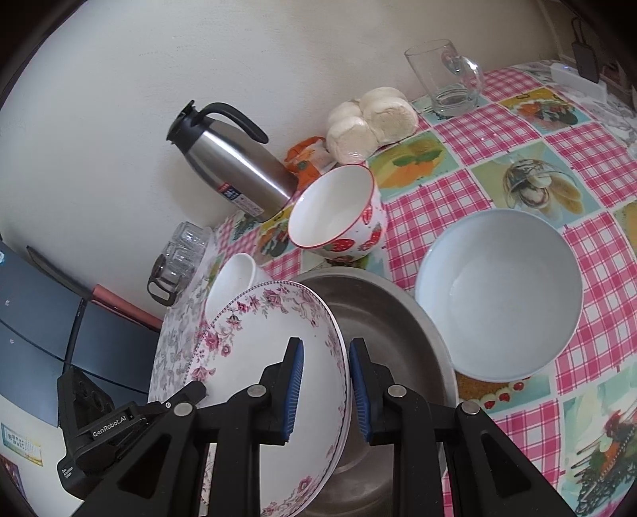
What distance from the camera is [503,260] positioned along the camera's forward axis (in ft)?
0.470

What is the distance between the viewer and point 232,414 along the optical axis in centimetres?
6.4

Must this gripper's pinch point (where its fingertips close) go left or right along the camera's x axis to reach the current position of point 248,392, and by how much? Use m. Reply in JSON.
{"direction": "left", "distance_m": 0.027}

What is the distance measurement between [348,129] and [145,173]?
609 mm

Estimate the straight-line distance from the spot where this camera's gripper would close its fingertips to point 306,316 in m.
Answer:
0.045

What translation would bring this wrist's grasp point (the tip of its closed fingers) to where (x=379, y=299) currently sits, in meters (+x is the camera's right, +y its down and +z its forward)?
(0.039, -0.023, 0.040)

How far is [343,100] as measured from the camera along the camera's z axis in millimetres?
407

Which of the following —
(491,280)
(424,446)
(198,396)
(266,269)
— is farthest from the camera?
(266,269)

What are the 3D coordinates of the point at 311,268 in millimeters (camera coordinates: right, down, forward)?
(-16, -15, 321)

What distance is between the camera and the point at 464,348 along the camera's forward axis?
0.449ft

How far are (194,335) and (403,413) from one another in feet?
1.700

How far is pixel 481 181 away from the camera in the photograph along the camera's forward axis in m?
0.207

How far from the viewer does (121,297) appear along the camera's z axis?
1.194 metres

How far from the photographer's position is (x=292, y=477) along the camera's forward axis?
0.384ft

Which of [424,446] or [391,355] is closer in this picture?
[424,446]

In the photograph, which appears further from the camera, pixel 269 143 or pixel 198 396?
pixel 269 143

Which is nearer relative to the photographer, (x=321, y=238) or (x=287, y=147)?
(x=321, y=238)

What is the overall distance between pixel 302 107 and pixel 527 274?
502 mm

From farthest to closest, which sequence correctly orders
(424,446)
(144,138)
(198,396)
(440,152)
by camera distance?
(144,138) > (440,152) > (198,396) > (424,446)

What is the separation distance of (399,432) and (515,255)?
0.150 meters

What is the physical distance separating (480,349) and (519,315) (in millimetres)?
37

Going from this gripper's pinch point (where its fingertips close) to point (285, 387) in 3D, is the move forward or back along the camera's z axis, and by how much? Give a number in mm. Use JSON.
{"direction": "back", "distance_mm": 46}

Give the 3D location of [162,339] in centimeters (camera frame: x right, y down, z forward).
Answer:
(-49.6, 18.2, 62.3)

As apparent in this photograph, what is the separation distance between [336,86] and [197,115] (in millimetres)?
275

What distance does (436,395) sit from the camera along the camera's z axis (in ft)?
0.370

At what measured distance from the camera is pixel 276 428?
0.065 m

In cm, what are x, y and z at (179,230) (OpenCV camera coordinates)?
(-42.9, -14.9, 63.2)
